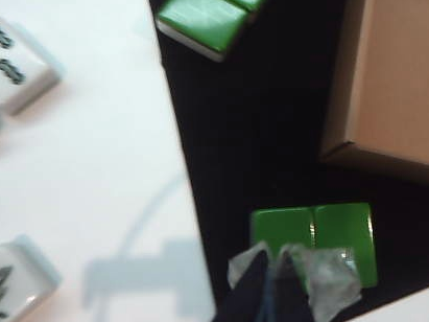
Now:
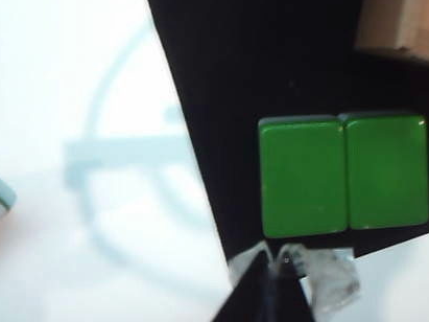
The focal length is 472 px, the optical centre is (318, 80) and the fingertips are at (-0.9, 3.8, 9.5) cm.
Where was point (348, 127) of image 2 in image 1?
[316, 211]
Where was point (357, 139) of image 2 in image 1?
[322, 219]
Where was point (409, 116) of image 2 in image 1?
[360, 202]
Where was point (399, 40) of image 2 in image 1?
[345, 136]
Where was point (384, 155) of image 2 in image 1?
[342, 231]
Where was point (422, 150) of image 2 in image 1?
[369, 228]
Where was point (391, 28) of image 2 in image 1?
[340, 132]
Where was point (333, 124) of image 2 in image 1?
[305, 209]
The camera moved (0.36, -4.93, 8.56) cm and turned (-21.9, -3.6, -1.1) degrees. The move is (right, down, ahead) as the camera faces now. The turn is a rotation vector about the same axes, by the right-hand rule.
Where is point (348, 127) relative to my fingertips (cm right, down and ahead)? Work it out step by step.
Same point in image 1: (316, 211)
Lens distortion: small
Corrected for the turn = (316, 211) rotated by (21.9, 3.6, 1.1) degrees = (345, 27)
Disparity in y = 27 - 127 = -100 px
Pixels from centre = 27 - 80 = -53 px
Depth = (focal length * move down - pixels from centre * move ahead) / disparity = (472 * (-4.93) - (-53) * 8.56) / (-100) = (-2326.96 - (-453.68)) / (-100) = -1873.28 / (-100) = 18.7 cm
Right of the camera = (x - centre x) * depth / focal length = (348 - 318) * 18.7 / 472 = 1.2 cm
Down from the camera = (y - centre y) * depth / focal length = (127 - 80) * 18.7 / 472 = 1.9 cm
From the fingertips = (right, down, depth) - fingertips = (1.2, 1.9, 18.7) - (-0.9, 3.8, 9.5) = (2.1, -1.9, 9.2) cm
Between the fingers? no
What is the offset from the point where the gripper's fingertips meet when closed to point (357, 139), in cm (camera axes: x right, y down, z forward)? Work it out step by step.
Same point in image 1: (322, 219)
Lens distortion: small
Corrected for the turn = (322, 219) rotated by (21.9, 3.6, 1.1) degrees = (351, 35)
Disparity in y = 35 - 139 = -104 px
Pixels from centre = 35 - 80 = -45 px
Depth = (focal length * move down - pixels from centre * move ahead) / disparity = (472 * (-4.93) - (-45) * 8.56) / (-104) = (-2326.96 - (-385.2)) / (-104) = -1941.76 / (-104) = 18.7 cm
Right of the camera = (x - centre x) * depth / focal length = (357 - 318) * 18.7 / 472 = 1.5 cm
Down from the camera = (y - centre y) * depth / focal length = (139 - 80) * 18.7 / 472 = 2.3 cm
From the fingertips = (right, down, depth) - fingertips = (1.5, 2.3, 18.7) - (-0.9, 3.8, 9.5) = (2.4, -1.5, 9.2) cm
Between the fingers? no
